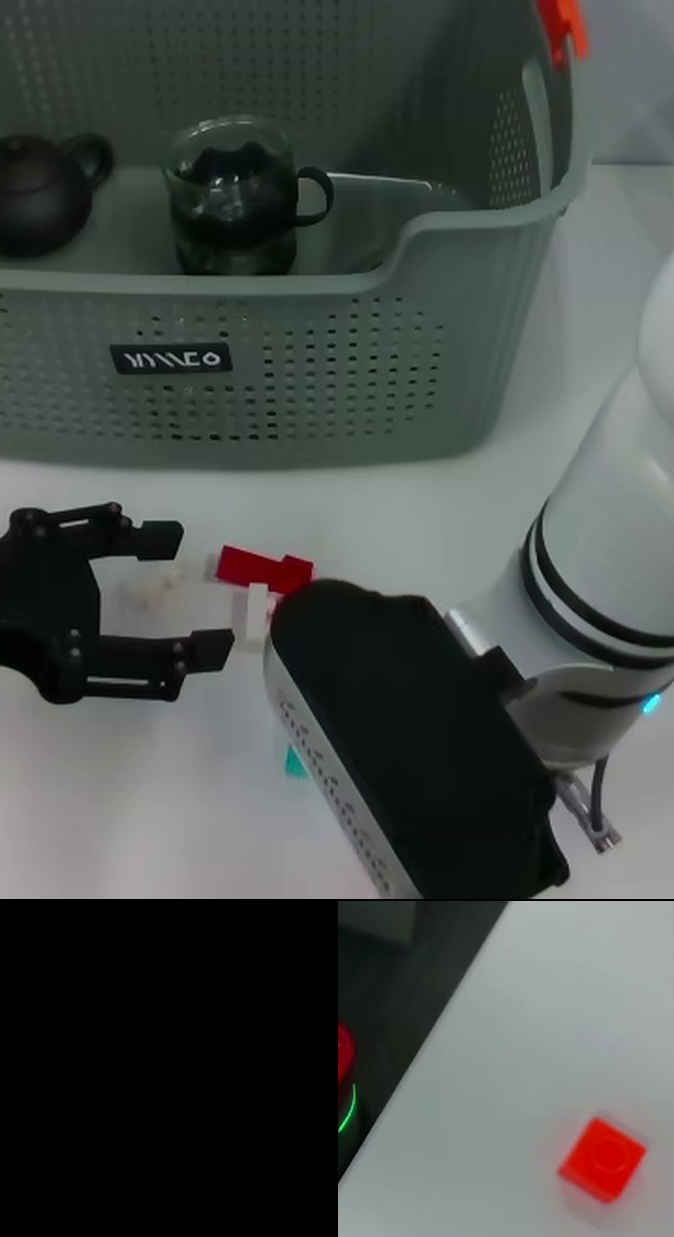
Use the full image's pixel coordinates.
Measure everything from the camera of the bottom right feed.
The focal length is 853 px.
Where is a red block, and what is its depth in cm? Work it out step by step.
Location: (604, 1161)
Edges: (584, 1190), (622, 1131)
Span in pixels = sqrt((622 - 584)^2 + (1190 - 1131)^2) = 70 px
True span ≈ 1.8 cm
Distance = focal length * true span / span in pixels = 853 * 1.8 / 70 = 21.9 cm
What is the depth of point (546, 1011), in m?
0.226
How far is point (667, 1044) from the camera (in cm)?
22.4
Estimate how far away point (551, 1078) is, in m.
0.222
